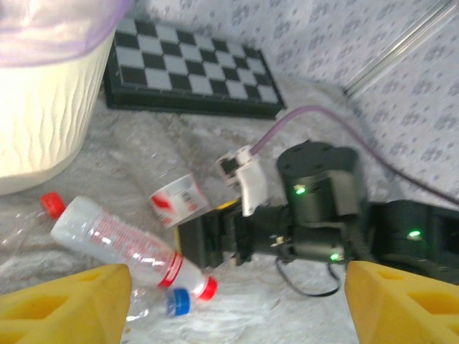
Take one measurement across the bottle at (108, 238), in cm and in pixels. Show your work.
Physical span ≈ 22.8 cm
Edge pixels: (43, 206), (215, 292)
Span in the image = √((215 − 43)² + (292 − 206)²) = 192 px
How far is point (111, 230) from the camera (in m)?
0.307
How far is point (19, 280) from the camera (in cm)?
29.5
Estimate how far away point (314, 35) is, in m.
0.688
